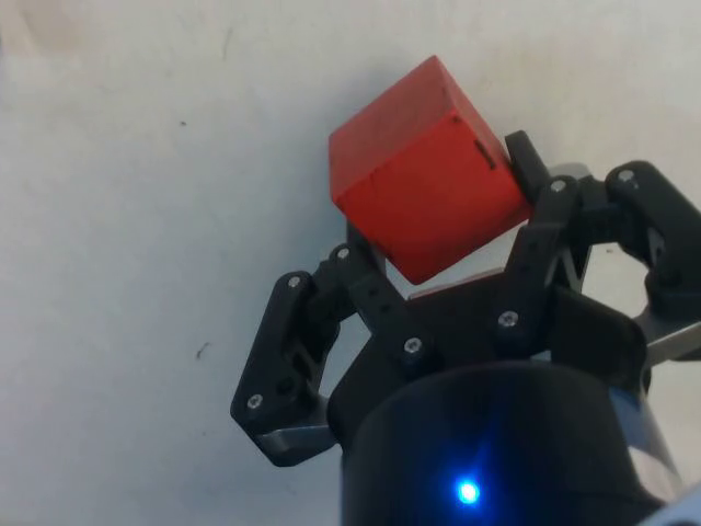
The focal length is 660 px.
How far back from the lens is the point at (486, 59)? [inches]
11.0 inches
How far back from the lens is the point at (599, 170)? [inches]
12.1 inches
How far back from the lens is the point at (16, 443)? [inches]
16.7 inches
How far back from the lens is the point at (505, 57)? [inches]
11.0 inches
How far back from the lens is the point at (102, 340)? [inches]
14.7 inches
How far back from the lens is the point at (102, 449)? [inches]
16.8 inches
